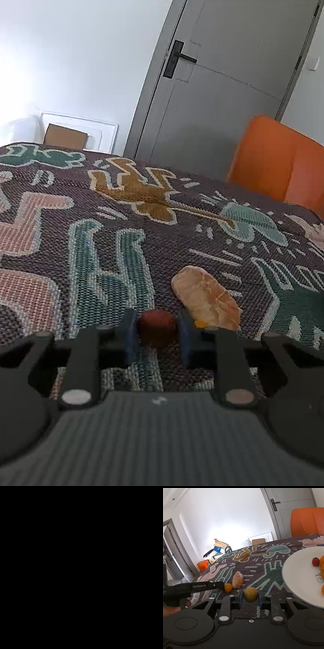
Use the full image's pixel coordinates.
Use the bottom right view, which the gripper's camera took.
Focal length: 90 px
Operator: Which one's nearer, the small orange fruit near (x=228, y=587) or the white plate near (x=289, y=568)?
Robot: The white plate is nearer.
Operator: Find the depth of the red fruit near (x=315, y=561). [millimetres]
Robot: 201 mm, roughly.
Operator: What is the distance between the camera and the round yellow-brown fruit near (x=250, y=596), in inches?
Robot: About 5 in from the camera.
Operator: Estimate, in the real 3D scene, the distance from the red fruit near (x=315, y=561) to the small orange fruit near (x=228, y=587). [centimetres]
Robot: They're about 25 cm apart.
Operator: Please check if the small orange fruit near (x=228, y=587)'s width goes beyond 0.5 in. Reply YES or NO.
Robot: YES.
